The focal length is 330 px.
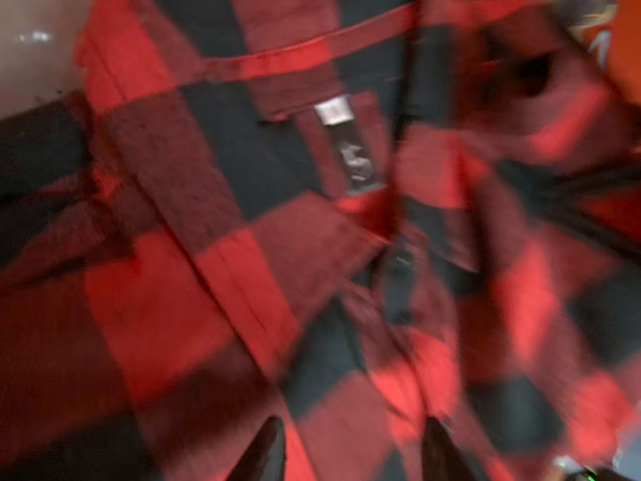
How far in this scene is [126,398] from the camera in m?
0.100

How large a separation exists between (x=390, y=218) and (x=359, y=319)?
44 millimetres

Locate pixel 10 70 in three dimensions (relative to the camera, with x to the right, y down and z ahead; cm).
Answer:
(-9.0, -4.6, 10.6)

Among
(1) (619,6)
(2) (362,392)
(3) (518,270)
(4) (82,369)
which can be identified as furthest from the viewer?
(1) (619,6)

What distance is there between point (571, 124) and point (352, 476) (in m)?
0.170

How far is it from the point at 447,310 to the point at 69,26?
0.170 meters

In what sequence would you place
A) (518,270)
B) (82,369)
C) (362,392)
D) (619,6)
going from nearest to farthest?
(82,369) < (362,392) < (518,270) < (619,6)

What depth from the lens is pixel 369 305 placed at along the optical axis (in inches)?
5.28

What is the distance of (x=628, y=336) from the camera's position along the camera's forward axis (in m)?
0.143

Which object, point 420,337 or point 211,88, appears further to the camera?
point 420,337

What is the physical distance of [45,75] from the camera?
0.359 feet

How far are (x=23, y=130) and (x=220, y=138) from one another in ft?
0.170

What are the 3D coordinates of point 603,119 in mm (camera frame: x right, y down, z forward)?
(132, -53, 145)

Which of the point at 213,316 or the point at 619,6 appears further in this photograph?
the point at 619,6

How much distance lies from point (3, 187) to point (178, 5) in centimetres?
7.4

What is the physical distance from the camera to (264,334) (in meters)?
0.117

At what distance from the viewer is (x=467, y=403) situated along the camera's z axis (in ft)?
0.484

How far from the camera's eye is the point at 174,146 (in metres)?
0.111

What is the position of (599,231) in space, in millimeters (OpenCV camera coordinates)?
(136, -4, 150)

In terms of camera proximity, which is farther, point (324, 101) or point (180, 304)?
point (324, 101)

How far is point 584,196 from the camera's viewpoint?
0.494 feet

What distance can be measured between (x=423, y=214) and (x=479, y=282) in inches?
1.69

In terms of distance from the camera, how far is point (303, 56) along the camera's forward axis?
0.452 feet
